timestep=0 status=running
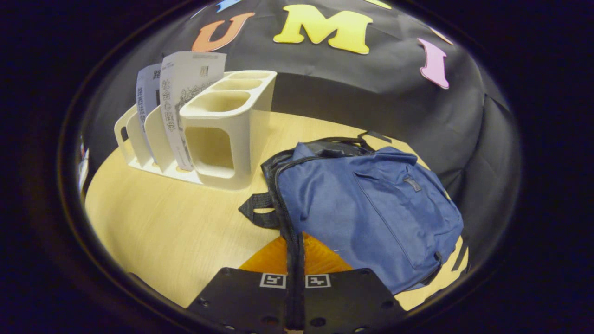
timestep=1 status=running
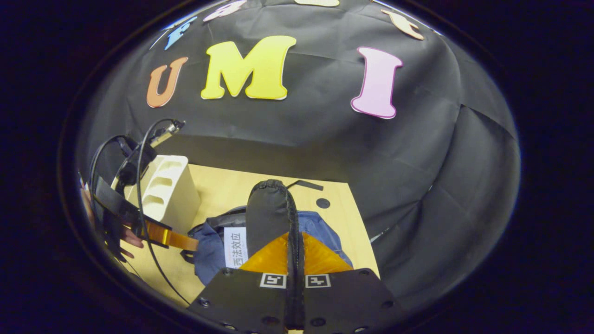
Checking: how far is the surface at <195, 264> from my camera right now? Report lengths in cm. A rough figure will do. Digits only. 27
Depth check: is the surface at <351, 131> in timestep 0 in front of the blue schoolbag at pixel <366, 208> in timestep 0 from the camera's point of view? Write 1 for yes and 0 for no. 0
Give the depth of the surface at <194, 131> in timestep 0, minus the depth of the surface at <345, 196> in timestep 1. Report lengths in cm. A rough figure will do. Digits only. -45
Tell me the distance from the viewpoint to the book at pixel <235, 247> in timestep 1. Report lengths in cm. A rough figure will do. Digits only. 34
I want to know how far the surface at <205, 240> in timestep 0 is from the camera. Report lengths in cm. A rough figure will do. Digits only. 18
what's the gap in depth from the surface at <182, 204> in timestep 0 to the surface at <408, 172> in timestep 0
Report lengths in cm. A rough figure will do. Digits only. 7
